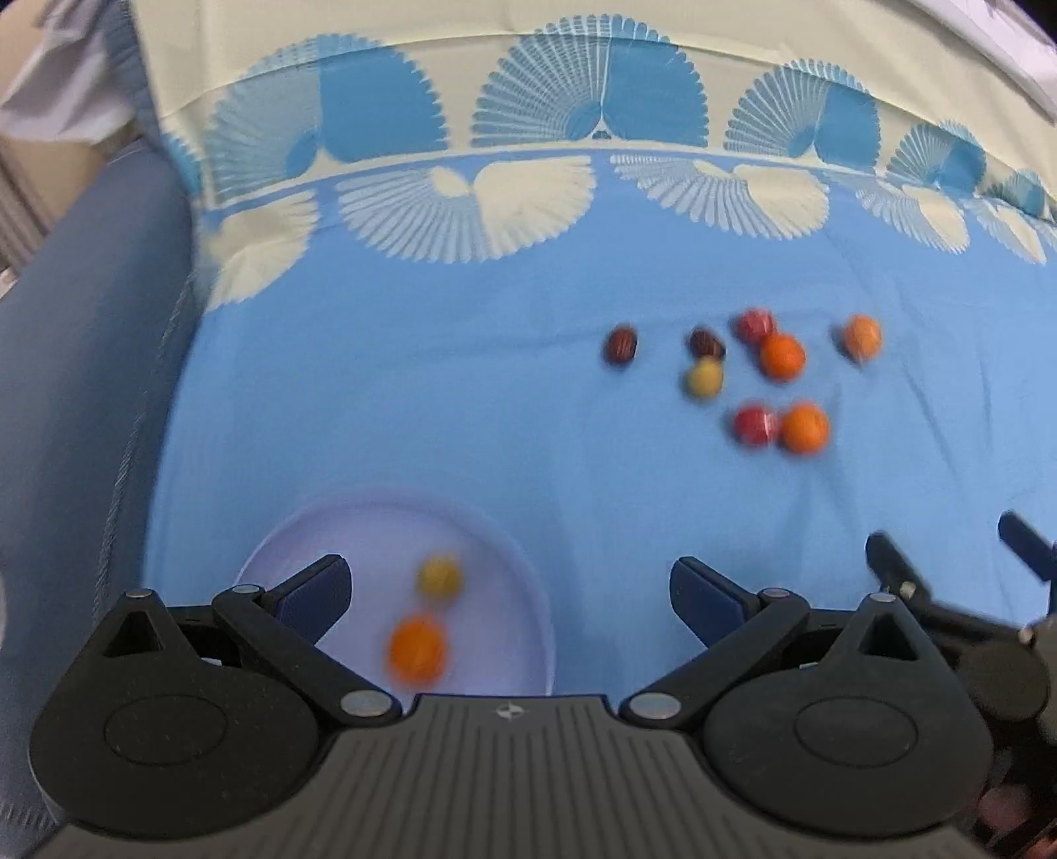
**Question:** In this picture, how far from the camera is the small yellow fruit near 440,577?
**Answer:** From where the picture was taken, the small yellow fruit near 440,577 is about 26.9 centimeters away.

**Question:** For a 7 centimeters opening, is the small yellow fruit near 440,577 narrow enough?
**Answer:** yes

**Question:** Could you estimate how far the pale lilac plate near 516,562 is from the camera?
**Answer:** The pale lilac plate near 516,562 sits 26.5 centimeters from the camera.

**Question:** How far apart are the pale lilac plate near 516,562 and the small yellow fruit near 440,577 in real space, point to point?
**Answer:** The estimated distance from the small yellow fruit near 440,577 to the pale lilac plate near 516,562 is 4.4 centimeters.

